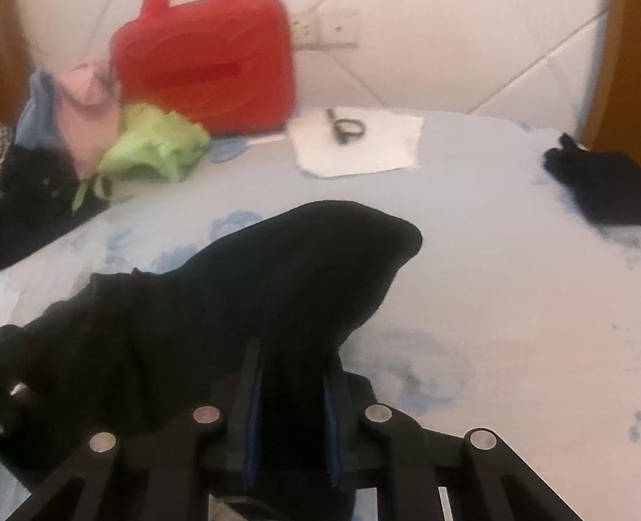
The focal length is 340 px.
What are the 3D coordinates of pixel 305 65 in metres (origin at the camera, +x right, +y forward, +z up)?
(-0.025, 0.651, 0.416)

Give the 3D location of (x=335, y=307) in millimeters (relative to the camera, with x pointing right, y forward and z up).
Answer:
(4, 99, -13)

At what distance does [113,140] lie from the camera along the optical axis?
43.2cm

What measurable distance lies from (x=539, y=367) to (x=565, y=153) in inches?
13.57

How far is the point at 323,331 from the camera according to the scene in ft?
0.322

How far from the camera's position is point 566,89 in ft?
1.964

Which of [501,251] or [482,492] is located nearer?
[482,492]

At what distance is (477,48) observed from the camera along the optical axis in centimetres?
58.1

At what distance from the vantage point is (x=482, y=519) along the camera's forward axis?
0.046m

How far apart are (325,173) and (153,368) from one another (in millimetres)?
363

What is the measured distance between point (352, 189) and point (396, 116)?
23.0 cm

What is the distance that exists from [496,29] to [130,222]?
2.560 ft

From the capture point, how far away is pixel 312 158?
46.3 cm

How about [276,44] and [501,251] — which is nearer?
[501,251]

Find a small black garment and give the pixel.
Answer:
[606,189]

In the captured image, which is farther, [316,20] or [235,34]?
[316,20]

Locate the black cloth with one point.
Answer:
(244,288)

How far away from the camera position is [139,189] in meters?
0.449

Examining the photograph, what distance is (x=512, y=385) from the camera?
0.244 meters
